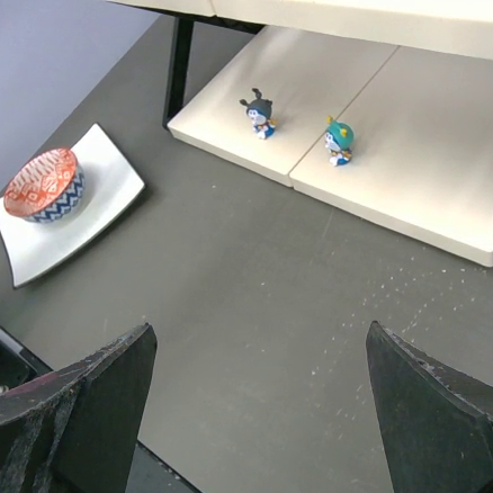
Looking through the camera, the teal-headed toy at [340, 134] is about 434 millimetres away.
The TCP must translate sideways to align with the teal-headed toy at [340, 134], by 73 millimetres to the right.
